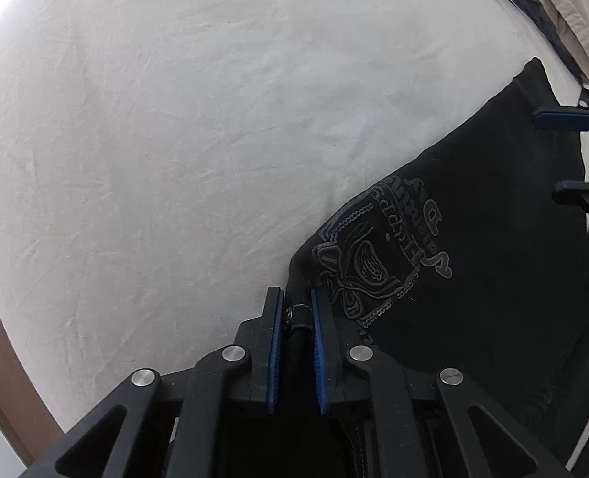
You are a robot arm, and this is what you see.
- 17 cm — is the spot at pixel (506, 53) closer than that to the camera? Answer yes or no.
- no
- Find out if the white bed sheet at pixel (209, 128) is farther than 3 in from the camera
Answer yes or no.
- yes
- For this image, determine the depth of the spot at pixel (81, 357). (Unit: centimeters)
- ~12.0 cm
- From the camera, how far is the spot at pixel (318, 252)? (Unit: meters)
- ~0.154 m
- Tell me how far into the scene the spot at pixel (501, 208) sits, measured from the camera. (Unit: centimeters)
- ~20.9 cm
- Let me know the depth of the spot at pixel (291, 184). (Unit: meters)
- ~0.171 m
